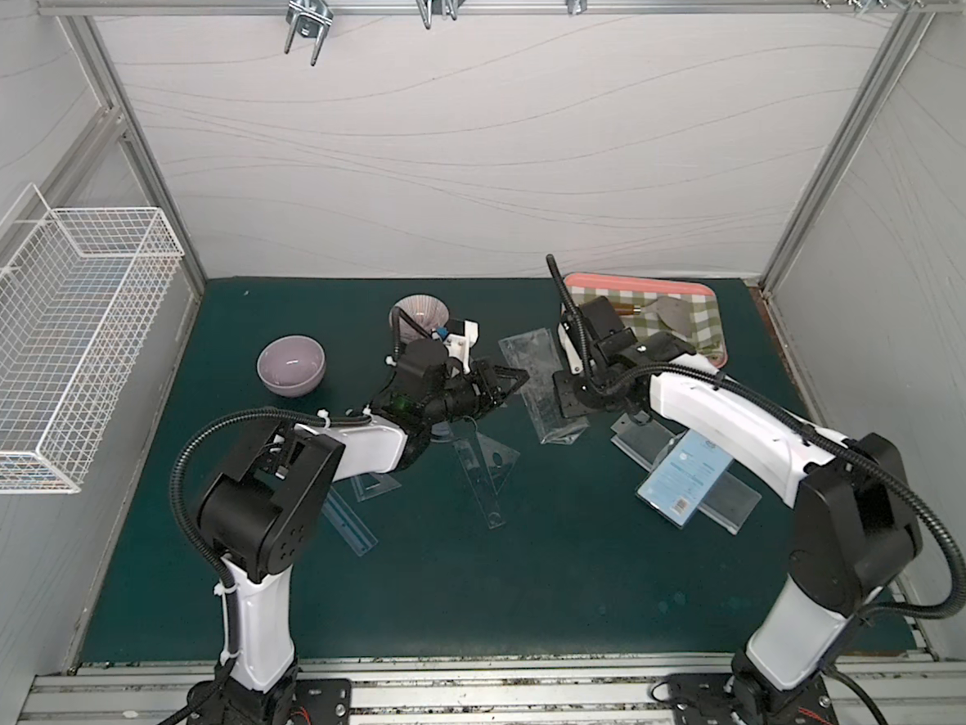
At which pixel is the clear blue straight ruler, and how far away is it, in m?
(348, 526), 0.907 m
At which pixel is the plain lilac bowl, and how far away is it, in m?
(288, 365), 1.065 m
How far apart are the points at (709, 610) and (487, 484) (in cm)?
35.9
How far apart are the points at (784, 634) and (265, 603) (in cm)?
51.4
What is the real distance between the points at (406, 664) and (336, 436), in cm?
41.8
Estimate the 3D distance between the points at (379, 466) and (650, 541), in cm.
48.7
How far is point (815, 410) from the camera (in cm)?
109.5
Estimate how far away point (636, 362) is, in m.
0.633
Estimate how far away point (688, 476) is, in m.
0.954
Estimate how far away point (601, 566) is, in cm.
89.4
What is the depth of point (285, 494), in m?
0.519
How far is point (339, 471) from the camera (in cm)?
55.3
